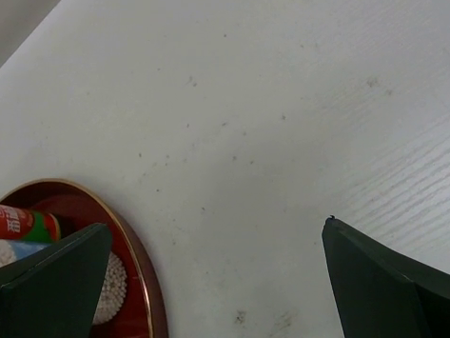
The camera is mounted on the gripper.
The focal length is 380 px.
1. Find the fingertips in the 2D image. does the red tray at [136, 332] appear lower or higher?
Lower.
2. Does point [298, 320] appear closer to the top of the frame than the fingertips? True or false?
False.
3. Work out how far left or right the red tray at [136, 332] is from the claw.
Left 6.3 cm.
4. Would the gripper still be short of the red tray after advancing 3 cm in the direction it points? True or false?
False.
